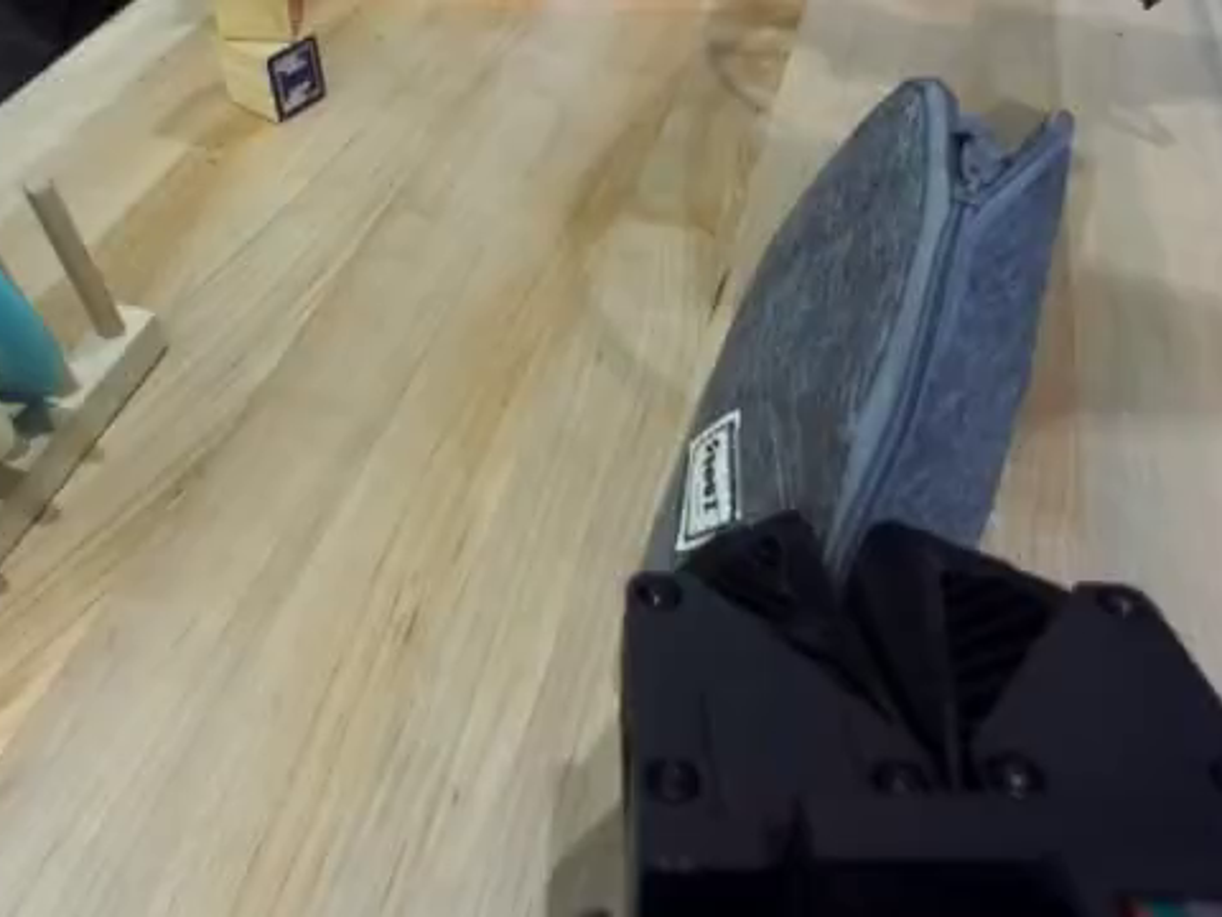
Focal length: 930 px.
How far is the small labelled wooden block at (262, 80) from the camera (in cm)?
38.7
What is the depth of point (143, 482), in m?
0.282
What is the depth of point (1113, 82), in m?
0.475
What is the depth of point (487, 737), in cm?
24.2
